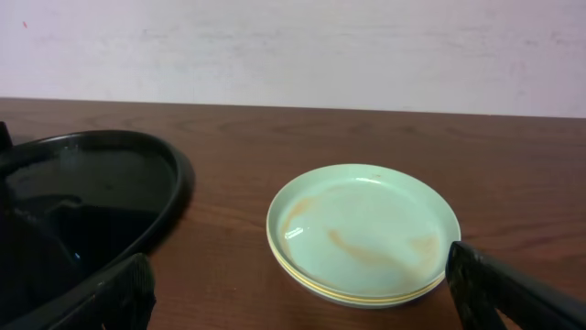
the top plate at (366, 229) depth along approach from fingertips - 7.2 in
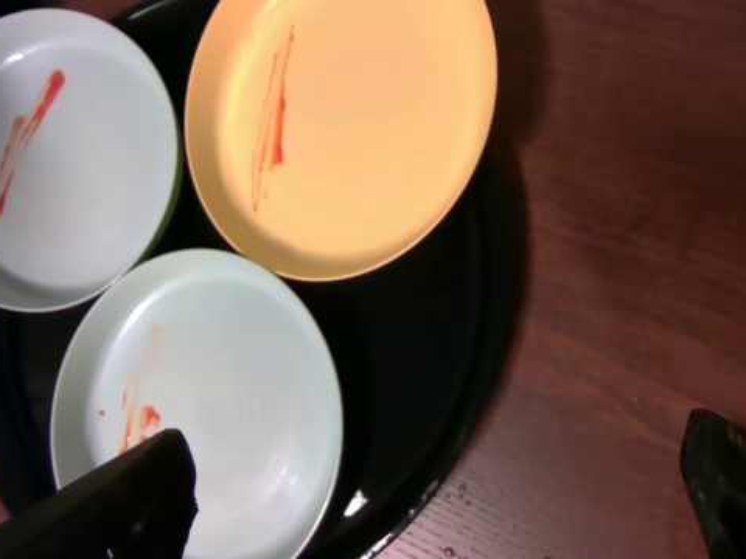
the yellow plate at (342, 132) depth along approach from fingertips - 8.1 in
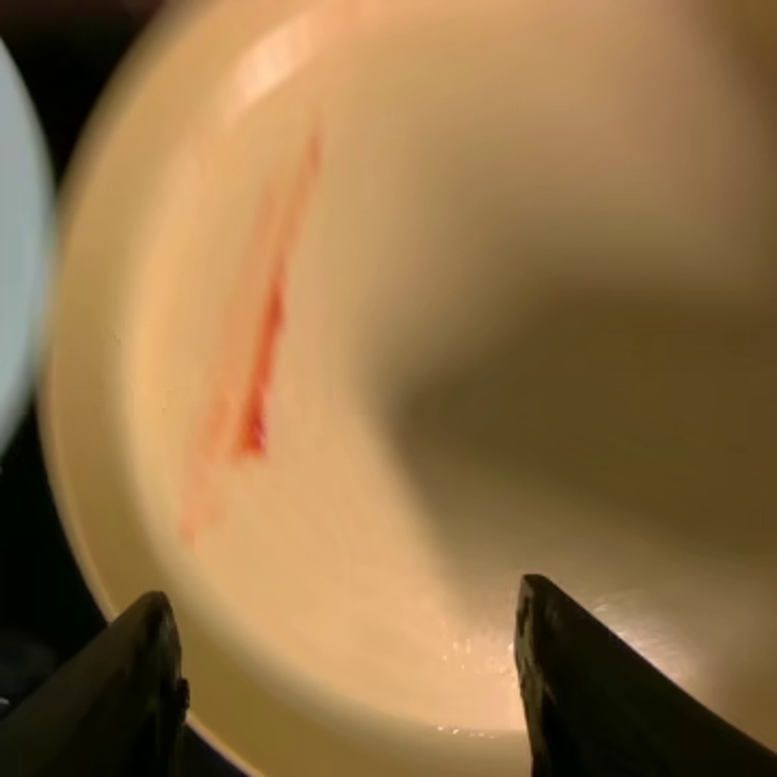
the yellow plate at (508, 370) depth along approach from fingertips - 3.1 in
